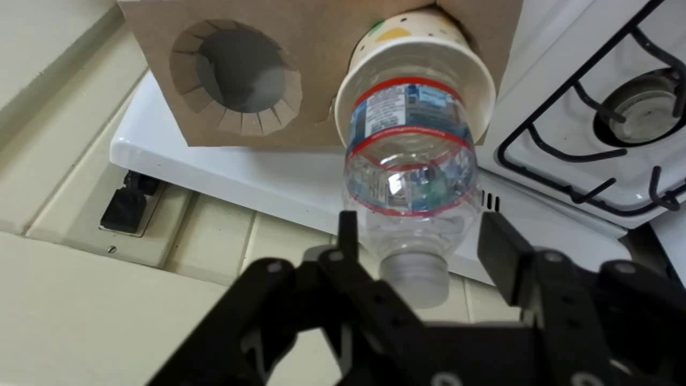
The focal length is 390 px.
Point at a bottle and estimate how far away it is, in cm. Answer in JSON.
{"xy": [410, 157], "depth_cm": 17.0}
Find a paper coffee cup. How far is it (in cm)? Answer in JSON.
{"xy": [413, 46], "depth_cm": 19.1}
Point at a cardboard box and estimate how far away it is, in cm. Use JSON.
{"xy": [248, 57], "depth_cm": 24.7}
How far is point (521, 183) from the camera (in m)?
0.468
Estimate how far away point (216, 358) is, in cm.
8.3
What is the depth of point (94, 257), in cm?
30.0
